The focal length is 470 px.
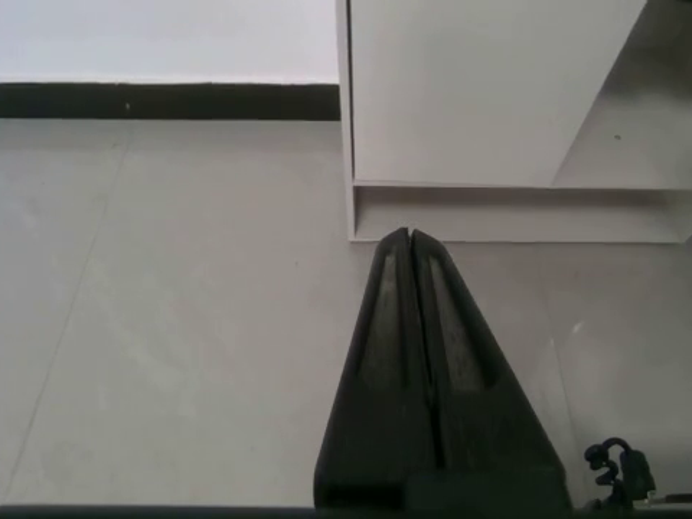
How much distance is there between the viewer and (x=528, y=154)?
0.470m

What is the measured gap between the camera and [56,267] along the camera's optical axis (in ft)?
2.029

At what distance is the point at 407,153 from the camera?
477mm

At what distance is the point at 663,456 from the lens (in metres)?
0.485

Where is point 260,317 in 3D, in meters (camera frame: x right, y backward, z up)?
(-0.103, -0.576, -0.071)

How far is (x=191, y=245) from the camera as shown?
63.0 centimetres

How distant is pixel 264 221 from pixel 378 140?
0.792 ft

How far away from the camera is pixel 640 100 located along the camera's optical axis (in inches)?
22.07

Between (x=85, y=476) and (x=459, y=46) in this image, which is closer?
(x=459, y=46)

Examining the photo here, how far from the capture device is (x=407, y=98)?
1.376 feet

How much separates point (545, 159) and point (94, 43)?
597 millimetres

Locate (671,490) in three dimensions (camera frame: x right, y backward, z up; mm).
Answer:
(340, -467, -242)

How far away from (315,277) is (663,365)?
1.425ft

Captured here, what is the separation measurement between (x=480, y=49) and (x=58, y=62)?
595mm

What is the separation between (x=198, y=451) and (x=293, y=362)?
134 mm

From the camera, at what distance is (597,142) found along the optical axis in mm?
535

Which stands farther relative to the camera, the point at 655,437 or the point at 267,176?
the point at 267,176

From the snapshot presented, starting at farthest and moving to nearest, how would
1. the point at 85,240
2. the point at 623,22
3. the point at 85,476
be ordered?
the point at 85,240, the point at 85,476, the point at 623,22

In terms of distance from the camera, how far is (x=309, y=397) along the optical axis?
1.723 feet

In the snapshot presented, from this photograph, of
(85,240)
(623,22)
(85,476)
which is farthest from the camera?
(85,240)

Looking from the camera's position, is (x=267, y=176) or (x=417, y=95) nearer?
(x=417, y=95)

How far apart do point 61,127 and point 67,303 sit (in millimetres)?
305

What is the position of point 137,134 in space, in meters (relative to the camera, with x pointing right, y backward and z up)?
(-0.312, -0.727, 0.187)
